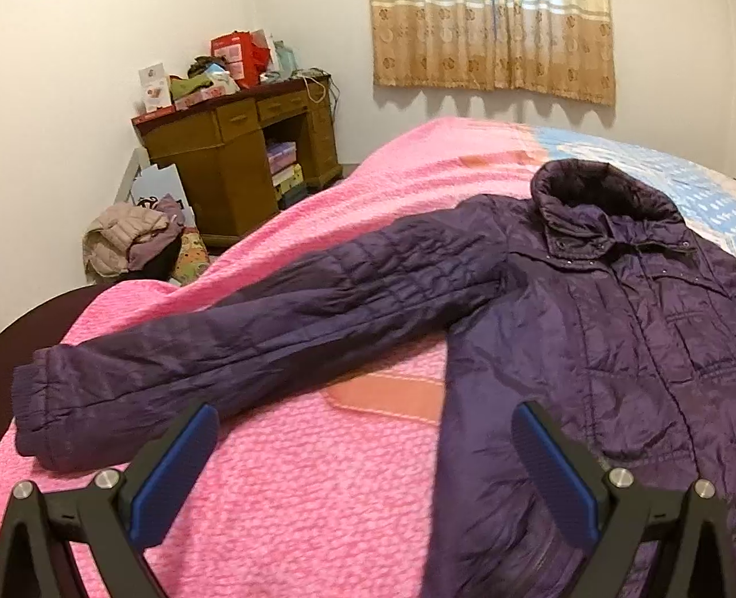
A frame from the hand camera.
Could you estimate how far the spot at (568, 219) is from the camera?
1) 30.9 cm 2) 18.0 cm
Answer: 1)
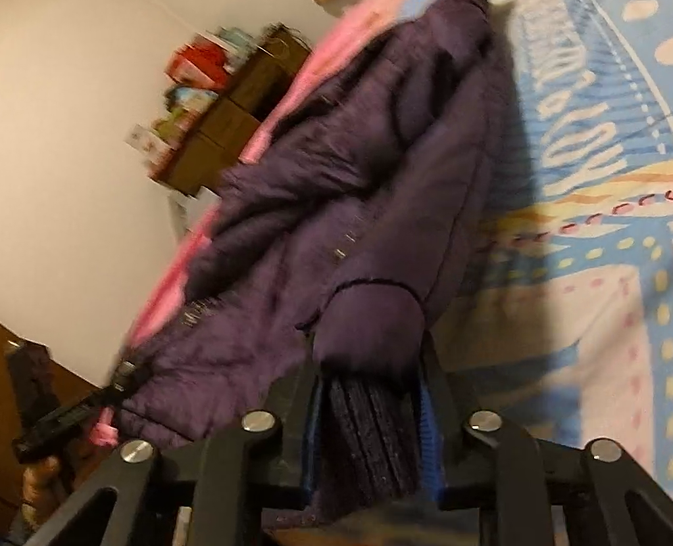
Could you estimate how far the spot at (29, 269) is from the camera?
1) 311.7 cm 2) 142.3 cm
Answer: 2)
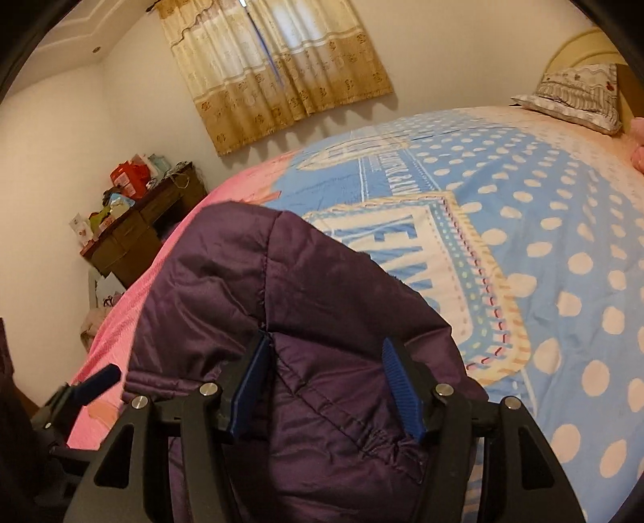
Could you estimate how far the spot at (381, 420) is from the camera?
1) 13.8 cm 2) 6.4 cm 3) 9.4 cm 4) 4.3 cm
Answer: 3)
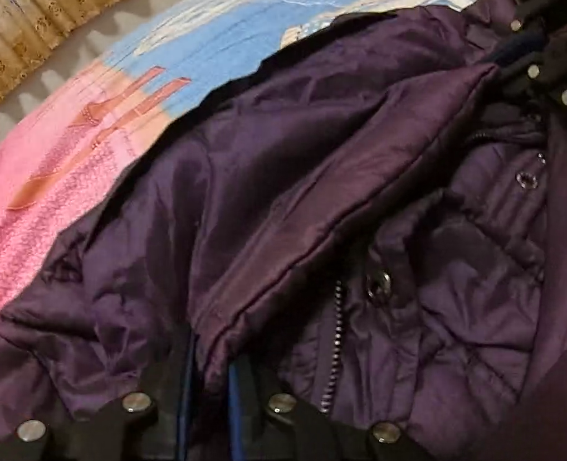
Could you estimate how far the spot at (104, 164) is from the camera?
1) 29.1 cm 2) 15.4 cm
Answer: 1)
